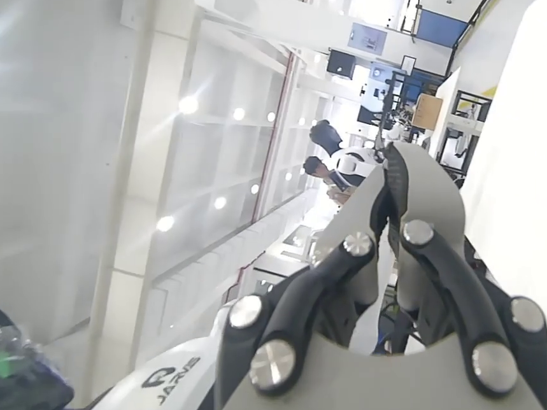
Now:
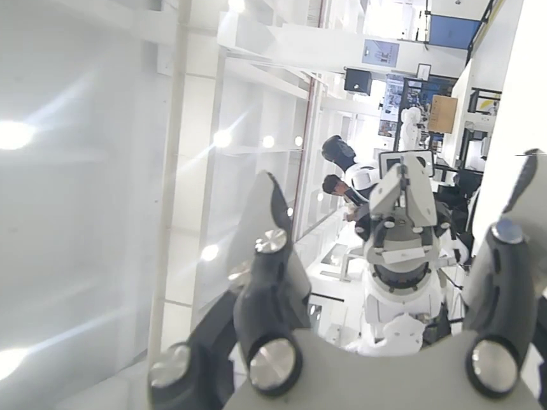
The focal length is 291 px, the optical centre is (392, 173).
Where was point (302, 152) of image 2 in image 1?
[273, 128]
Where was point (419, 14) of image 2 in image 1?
[407, 3]
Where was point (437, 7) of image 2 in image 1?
[429, 3]
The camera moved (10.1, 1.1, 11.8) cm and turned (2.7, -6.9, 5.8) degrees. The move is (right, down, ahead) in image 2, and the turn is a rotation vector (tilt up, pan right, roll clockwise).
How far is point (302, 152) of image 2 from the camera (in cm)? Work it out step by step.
In image 1: (273, 128)
Lens distortion: small
With the camera's turn undone = (273, 128) rotated by (-2.7, 6.9, -5.8) degrees = (310, 153)
Parallax in x = 310 - 302 = 8 px, too small to triangulate
Estimated depth: about 568.4 cm
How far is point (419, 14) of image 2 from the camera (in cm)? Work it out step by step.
In image 1: (407, 3)
Lens distortion: small
With the camera's turn undone = (407, 3) rotated by (-2.7, 6.9, -5.8) degrees = (425, 17)
Parallax in x = 425 - 419 = 6 px, too small to triangulate
Estimated depth: about 555.5 cm
